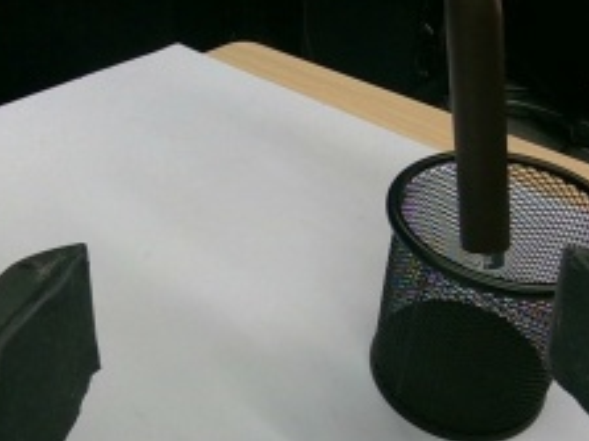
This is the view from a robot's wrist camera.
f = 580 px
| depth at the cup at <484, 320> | 206 millimeters |
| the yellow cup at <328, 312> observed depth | not in view |
